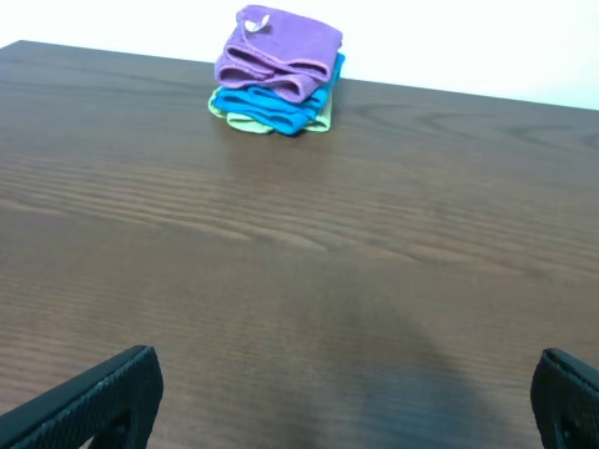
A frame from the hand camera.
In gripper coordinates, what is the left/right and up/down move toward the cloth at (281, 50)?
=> It's 2.5 in left and 2.0 in up in the gripper's frame.
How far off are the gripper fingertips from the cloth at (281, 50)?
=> About 15.1 in from the cloth at (281, 50).
